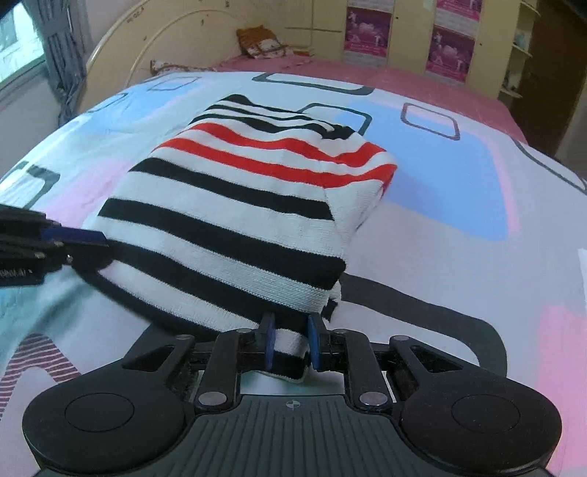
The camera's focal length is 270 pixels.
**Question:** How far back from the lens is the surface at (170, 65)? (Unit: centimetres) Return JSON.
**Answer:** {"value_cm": 96.9}

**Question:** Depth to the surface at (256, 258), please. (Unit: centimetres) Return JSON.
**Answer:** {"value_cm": 15.6}

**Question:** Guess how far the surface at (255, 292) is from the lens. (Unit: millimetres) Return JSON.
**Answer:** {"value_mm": 148}

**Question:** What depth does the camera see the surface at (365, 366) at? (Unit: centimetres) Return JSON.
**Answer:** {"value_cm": 7.1}

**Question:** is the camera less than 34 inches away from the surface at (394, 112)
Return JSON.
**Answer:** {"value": true}

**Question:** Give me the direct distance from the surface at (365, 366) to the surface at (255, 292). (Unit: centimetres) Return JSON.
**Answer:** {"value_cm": 8.8}

